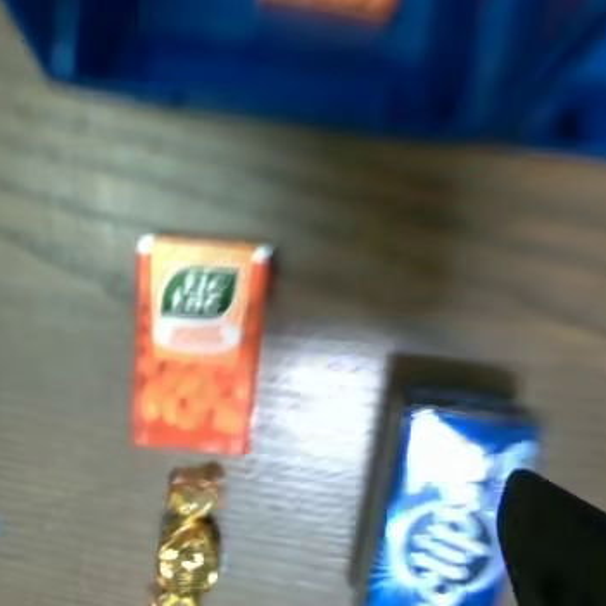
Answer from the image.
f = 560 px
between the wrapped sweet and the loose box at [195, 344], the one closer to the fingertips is the loose box.
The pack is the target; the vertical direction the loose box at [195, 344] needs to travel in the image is down.
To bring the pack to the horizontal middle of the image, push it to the left.
